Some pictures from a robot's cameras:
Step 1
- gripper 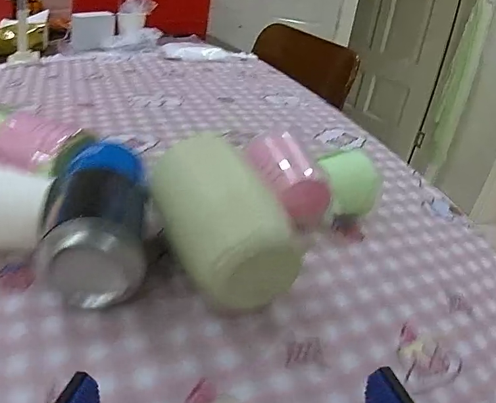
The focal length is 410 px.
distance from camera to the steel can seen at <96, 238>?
It's 0.203 m away.
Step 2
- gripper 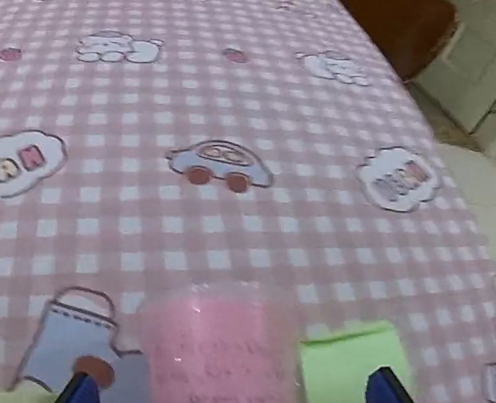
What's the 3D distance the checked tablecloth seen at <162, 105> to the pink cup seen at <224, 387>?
They're about 0.227 m apart.
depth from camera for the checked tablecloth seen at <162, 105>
Around 0.299 m.
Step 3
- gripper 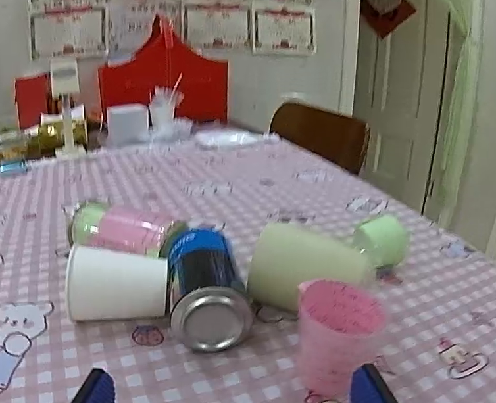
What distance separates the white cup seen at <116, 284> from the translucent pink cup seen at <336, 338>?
About 0.187 m apart.
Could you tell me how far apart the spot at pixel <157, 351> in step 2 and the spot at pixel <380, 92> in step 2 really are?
Just about 0.360 m.
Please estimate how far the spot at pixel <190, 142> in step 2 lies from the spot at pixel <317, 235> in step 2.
I get 0.108 m.
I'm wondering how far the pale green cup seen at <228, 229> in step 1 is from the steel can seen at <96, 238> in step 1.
Best guess: 0.073 m.
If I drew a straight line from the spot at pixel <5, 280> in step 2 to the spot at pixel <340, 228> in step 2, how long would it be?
It comes to 0.204 m.
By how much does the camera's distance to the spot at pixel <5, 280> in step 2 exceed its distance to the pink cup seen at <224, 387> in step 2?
The spot at pixel <5, 280> in step 2 is farther by 0.055 m.
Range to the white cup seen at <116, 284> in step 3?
Looks like 0.325 m.
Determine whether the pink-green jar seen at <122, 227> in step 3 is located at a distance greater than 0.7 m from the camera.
no
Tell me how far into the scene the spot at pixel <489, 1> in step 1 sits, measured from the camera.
Its depth is about 1.711 m.
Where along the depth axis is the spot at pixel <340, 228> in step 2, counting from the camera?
The camera is 0.261 m from the spot at pixel <340, 228> in step 2.
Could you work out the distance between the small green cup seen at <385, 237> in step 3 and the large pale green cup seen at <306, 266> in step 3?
Estimated: 0.144 m.
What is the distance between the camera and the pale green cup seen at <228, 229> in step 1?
0.226 m or so.
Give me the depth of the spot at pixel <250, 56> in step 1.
Maybe 0.948 m.
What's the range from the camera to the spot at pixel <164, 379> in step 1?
Its depth is about 0.199 m.
